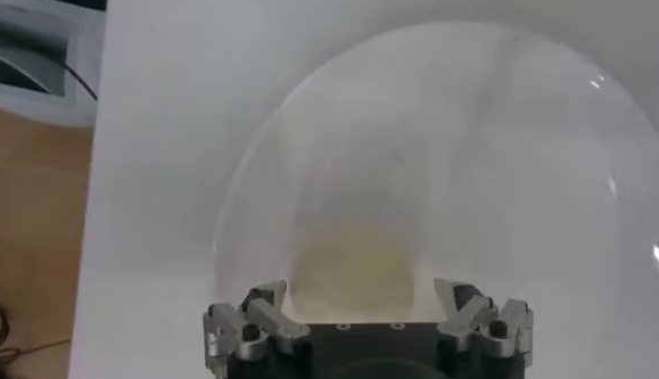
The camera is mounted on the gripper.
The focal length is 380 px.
The distance from the camera to the plate located at (489, 134) is 24.5cm.
The camera sees the baozi located at (353, 261) at a depth of 24.5cm.
The estimated depth of the spot at (318, 242) from the camera is 24.3cm.
From where the picture was taken, the spot at (561, 217) is about 25.2cm away.
